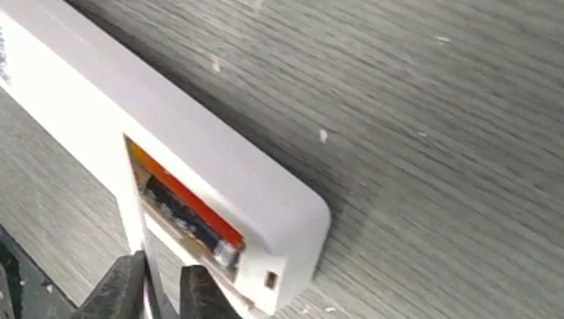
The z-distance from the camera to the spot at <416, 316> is 14.8 centimeters.
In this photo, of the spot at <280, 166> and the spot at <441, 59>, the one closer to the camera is the spot at <441, 59>.
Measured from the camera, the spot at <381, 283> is 15.2 centimeters away.
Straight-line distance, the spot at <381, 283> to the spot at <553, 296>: 3.9 centimeters.
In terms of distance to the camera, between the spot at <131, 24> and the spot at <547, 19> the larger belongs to the spot at <131, 24>.
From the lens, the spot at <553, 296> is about 12.3 centimeters away.
